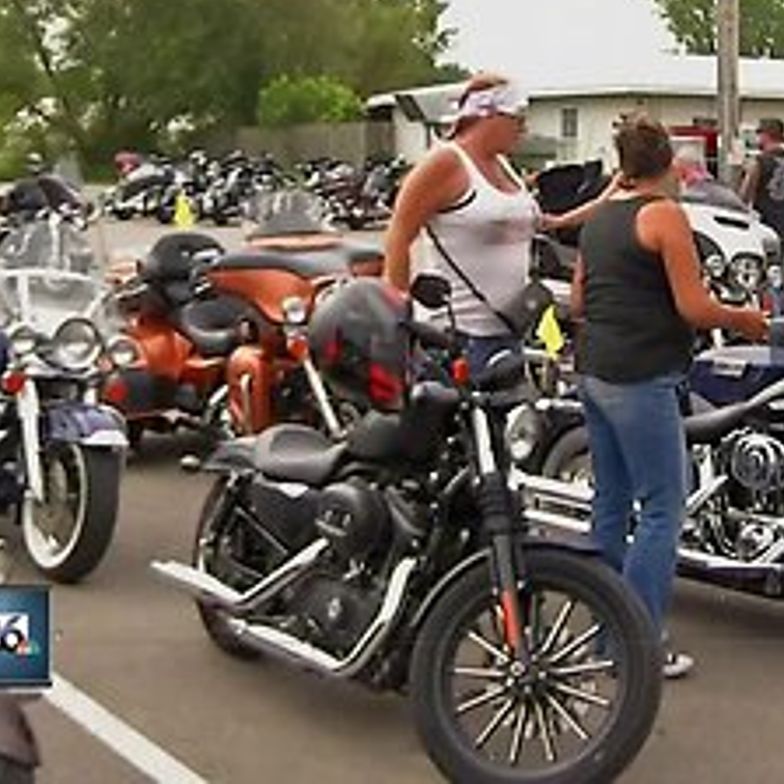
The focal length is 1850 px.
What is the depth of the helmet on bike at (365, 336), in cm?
513.3
